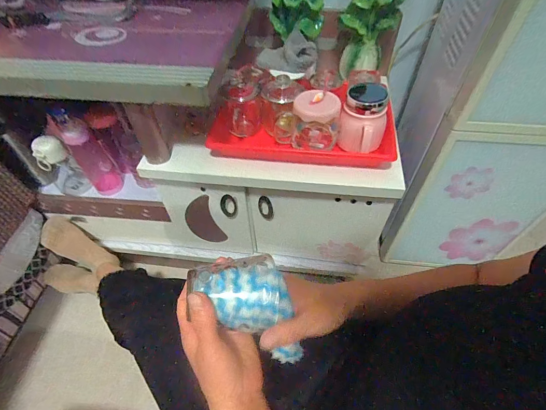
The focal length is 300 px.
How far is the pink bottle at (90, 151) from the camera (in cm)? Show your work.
Opposite edges: (66, 121), (118, 193)
Physical span ≈ 21.5 cm
Span in the image = √((118 − 66)² + (193 − 121)²) = 89 px
Depth = focal length × physical span ÷ span in the image = 300 × 21.5 ÷ 89 = 72.5 cm
